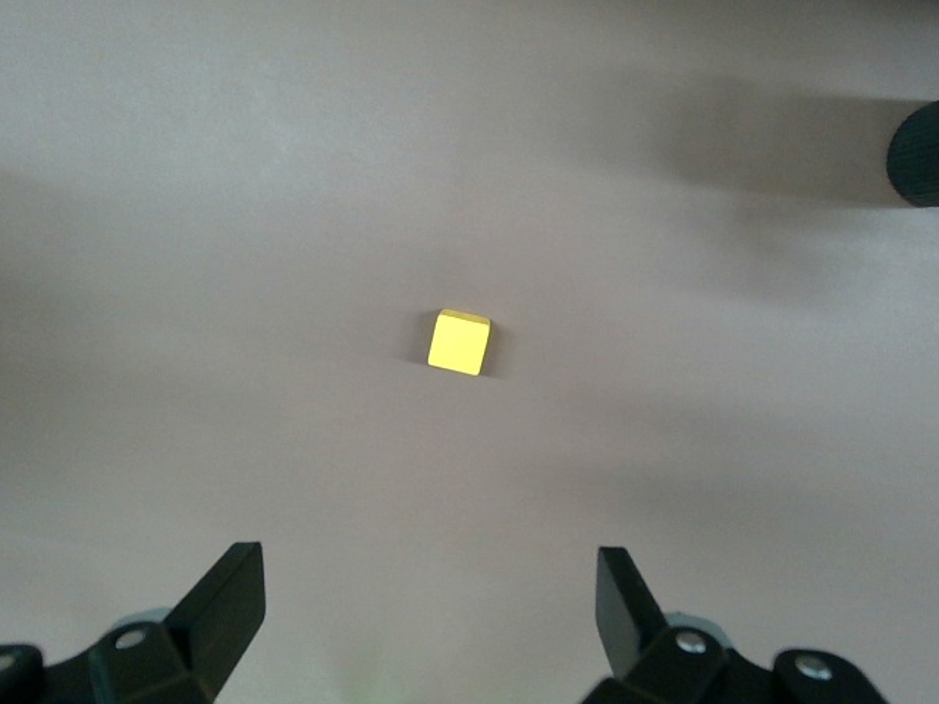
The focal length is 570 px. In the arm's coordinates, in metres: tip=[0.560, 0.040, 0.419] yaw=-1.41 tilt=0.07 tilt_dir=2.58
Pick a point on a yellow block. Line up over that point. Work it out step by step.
Yellow block: pixel (461, 333)
Going straight down, the gripper lands at: (475, 352)
Gap right in the picture: about -0.012 m
Gap up in the picture: about 0.017 m
Picture right, in the arm's axes = (cos(yaw), sin(yaw)) = (cos(-1.41), sin(-1.41)) = (0.160, -0.987)
Picture up, in the arm's axes = (-sin(yaw), cos(yaw)) = (0.987, 0.160)
Move = gap right * picture right + gap up * picture up = -0.012 * (0.160, -0.987) + 0.017 * (0.987, 0.160) = (0.015, 0.015) m
Target = tip + move = (0.560, 0.040) + (0.015, 0.015) = (0.575, 0.055) m
Distance to move = sqrt(0.015^2 + 0.015^2) = 0.021 m
Already lined up (within 0.02 m)? 0.021 >= 0.02, so no
